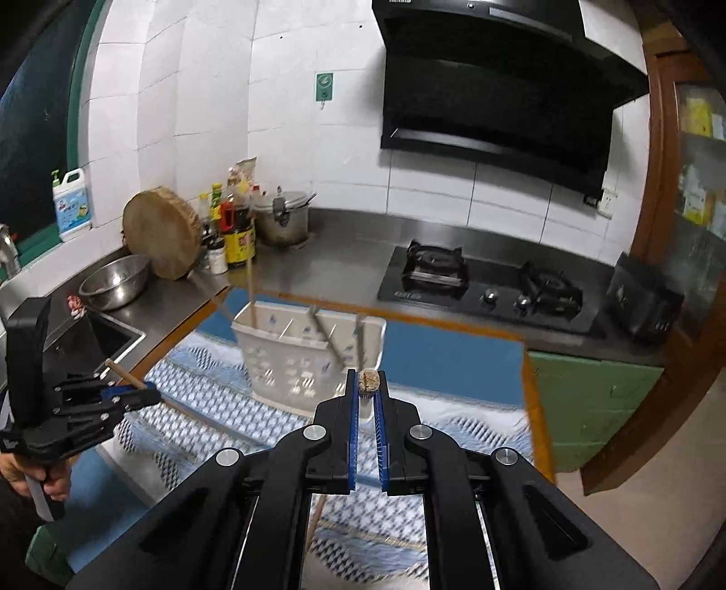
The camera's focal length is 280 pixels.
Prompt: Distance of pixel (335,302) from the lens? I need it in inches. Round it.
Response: 27 in from the camera.

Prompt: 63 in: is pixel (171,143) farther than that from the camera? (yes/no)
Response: No

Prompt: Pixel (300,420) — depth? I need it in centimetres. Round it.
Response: 38 cm.

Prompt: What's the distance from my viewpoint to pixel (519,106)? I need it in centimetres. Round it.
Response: 66 cm.

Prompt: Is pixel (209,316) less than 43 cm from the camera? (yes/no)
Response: No

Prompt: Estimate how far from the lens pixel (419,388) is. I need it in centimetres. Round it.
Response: Estimated at 44 cm.

